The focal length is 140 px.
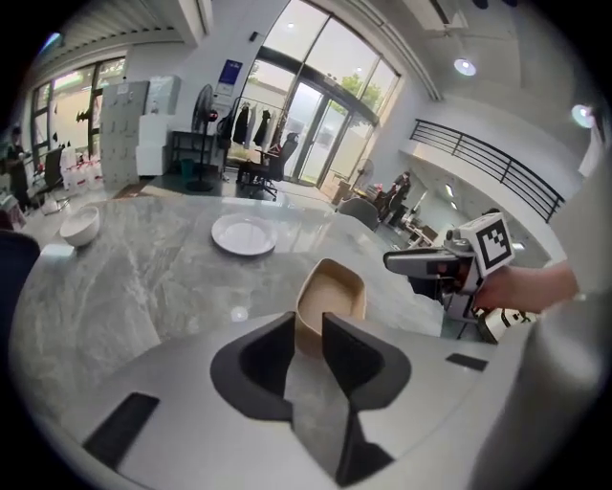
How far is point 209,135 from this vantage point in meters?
1.87

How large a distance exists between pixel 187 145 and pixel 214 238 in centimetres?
292.6

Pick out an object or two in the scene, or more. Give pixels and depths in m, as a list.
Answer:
- container (332,300): 0.277 m

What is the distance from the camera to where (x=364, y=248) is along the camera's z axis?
0.53 m

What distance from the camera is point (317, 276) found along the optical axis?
31.3 cm

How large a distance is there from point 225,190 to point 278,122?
1.75 meters

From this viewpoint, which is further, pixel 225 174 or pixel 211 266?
pixel 225 174

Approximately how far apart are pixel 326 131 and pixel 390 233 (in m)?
3.30

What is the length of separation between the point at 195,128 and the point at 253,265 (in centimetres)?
280.7

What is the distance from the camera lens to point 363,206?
125.3cm

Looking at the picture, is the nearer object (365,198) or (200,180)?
(200,180)

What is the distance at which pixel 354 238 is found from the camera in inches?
21.82

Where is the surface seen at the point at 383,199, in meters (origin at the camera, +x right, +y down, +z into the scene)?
(2.140, -1.257, 3.700)

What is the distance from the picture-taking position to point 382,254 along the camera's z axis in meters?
0.55

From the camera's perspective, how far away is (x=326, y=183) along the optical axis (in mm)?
3770

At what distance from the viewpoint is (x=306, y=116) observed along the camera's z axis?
2.60m

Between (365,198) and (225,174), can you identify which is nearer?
(225,174)

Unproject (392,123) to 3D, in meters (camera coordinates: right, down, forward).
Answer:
(2.454, -3.492, 3.103)
